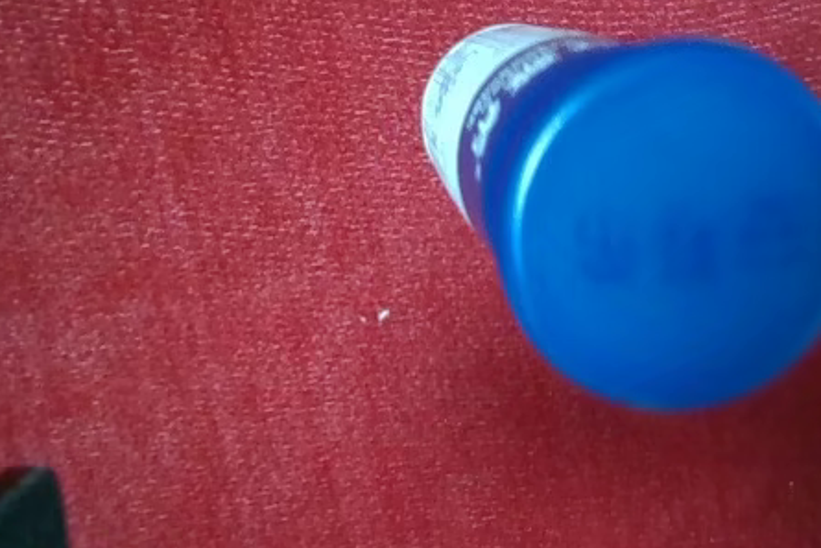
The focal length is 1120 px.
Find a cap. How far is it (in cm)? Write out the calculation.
Pixel: (670, 214)
Endpoints: (600, 47), (751, 390)
Size in pixels = √((751 − 600)² + (390 − 47)²) = 375 px
Actual size ≈ 5.1 cm
Distance from the camera = focal length × actual size ÷ size in pixels = 1120 × 5.1 ÷ 375 = 15.2 cm
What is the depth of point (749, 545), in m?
0.358
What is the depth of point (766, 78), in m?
0.146
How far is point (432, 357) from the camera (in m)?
0.332
